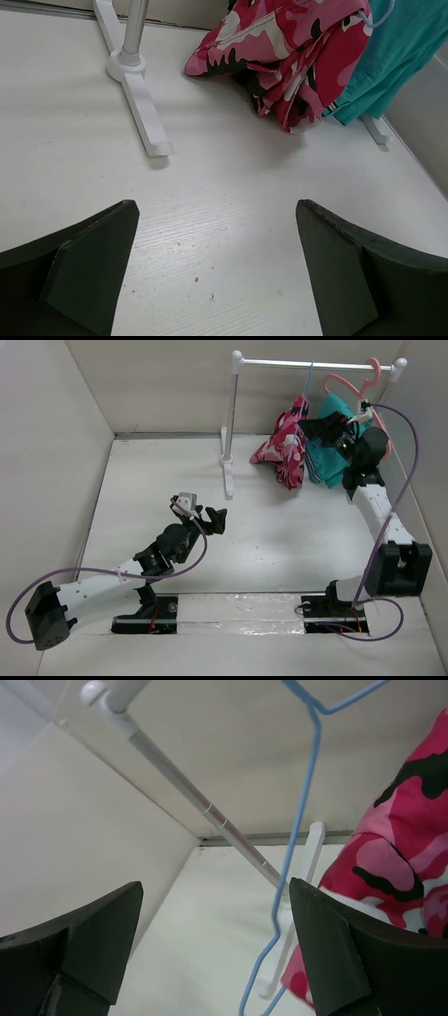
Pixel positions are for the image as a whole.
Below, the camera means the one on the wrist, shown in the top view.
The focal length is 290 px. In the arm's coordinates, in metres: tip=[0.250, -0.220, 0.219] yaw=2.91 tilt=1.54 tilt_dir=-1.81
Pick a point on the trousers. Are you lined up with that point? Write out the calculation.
Trousers: pixel (292, 50)
Where the gripper would land if lowered straight down: (155, 302)
Offset right in the picture ≈ 0.129 m
Offset up in the picture ≈ 0.318 m
Picture right, in the arm's axes = (cos(yaw), sin(yaw)) = (cos(2.91), sin(2.91)) = (-0.973, 0.230)
Picture up, in the arm's axes = (-sin(yaw), cos(yaw)) = (-0.230, -0.973)
Move = offset right × picture right + offset up × picture up = 0.129 × (-0.973, 0.230) + 0.318 × (-0.230, -0.973) = (-0.199, -0.280) m
Goal = tip + move = (0.250, -0.220) + (-0.199, -0.280) = (0.051, -0.500) m
Distance to move = √((-0.199)² + (-0.280)²) = 0.344 m
Lined up (within 0.02 m)? 0.344 ≥ 0.02, so no
